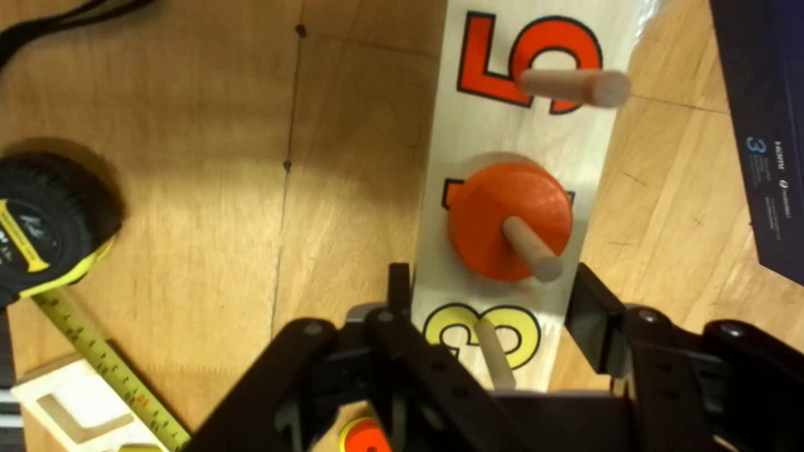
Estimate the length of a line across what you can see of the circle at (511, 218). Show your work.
Actual size: about 3.7 cm
Edges: (455, 251), (563, 189)
Size in pixels = sqrt((563 - 455)^2 + (251 - 189)^2) = 125 px
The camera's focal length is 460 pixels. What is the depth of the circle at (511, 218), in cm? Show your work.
Distance from the camera = focal length * actual size / size in pixels = 460 * 3.7 / 125 = 13.6 cm
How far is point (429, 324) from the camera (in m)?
0.159
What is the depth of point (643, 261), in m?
0.308
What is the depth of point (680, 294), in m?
0.322
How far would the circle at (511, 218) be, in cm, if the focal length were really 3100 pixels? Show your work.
Distance from the camera = focal length * actual size / size in pixels = 3100 * 3.7 / 125 = 91.8 cm
